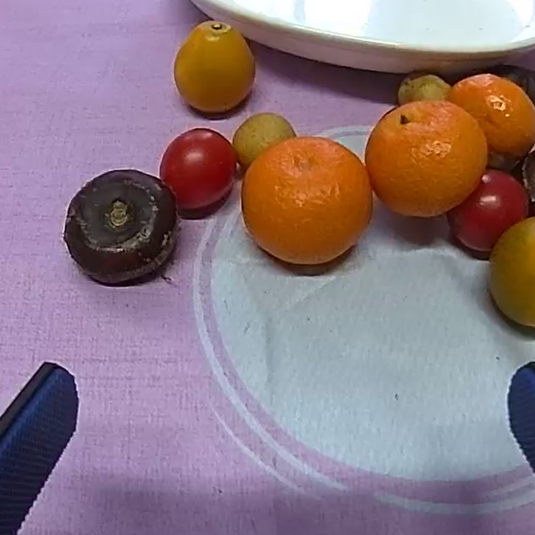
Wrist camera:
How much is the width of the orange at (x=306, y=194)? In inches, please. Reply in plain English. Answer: The orange at (x=306, y=194) is approximately 1.7 inches in width.
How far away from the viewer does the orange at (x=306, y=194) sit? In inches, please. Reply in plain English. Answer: The orange at (x=306, y=194) lies at roughly 6.6 inches from the camera.
